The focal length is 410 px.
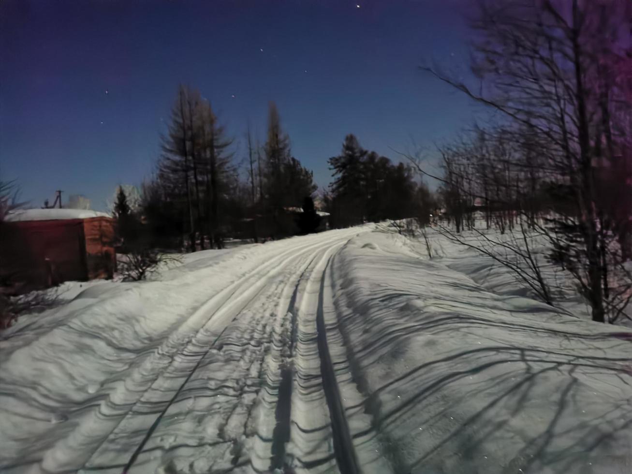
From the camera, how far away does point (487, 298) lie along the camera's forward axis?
8.35 m

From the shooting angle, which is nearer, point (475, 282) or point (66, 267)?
point (475, 282)

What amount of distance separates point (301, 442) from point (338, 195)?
47722 mm

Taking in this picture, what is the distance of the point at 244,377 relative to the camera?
15.7 ft

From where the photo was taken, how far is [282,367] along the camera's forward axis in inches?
202

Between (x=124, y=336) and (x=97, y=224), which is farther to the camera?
(x=97, y=224)

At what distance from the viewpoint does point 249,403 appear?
4.11 metres

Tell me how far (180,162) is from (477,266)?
2792cm

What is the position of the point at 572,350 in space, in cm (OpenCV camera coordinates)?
(293, 130, 464)

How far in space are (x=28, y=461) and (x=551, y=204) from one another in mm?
7440

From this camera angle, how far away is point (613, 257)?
20.6ft

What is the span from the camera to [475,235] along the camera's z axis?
11.5m

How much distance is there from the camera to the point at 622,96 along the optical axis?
5539mm

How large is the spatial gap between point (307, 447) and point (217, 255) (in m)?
17.0

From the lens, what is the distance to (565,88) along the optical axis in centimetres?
616

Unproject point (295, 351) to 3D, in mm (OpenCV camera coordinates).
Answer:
(-296, 1626, 5770)

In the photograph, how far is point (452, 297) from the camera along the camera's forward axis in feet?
26.8

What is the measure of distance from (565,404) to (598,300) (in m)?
4.55

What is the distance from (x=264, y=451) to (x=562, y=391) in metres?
2.47

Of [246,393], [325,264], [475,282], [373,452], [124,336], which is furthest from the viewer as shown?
[325,264]

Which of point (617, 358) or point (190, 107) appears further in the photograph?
point (190, 107)

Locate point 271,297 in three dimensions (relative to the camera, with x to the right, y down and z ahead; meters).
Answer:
(-1.11, 1.48, 10.01)

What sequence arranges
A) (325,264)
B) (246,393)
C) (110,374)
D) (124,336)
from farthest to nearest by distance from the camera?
(325,264) → (124,336) → (110,374) → (246,393)
